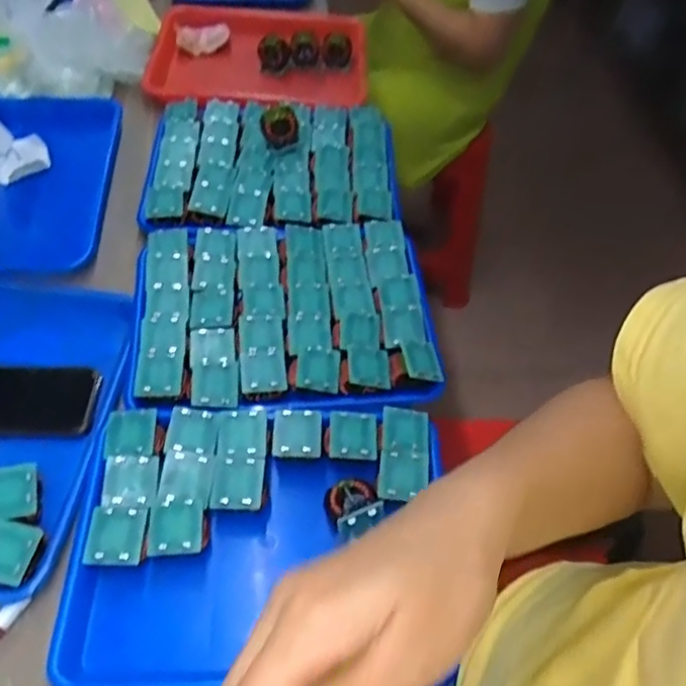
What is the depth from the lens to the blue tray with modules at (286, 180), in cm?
84.3
